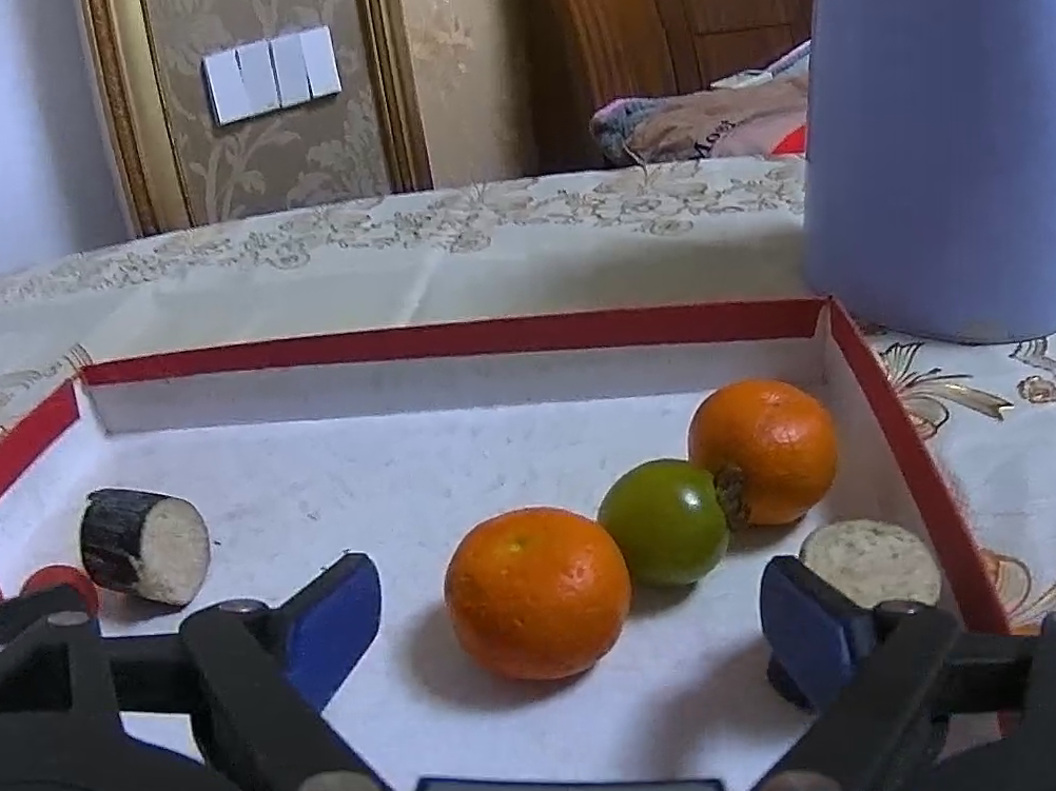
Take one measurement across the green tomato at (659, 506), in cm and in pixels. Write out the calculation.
Physical size ≈ 3.3 cm
Opposite edges: (637, 467), (701, 577)
Apparent size = √((701 − 637)² + (577 − 467)²) = 127 px
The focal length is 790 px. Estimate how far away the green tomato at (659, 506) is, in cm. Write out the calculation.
Depth = focal length × physical size ÷ apparent size = 790 × 3.3 ÷ 127 = 20.5 cm
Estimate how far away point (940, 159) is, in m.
0.29
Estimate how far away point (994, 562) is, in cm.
19.7
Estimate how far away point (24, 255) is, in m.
0.83
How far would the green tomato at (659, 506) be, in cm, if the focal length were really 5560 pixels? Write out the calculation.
Depth = focal length × physical size ÷ apparent size = 5560 × 3.3 ÷ 127 = 144.5 cm
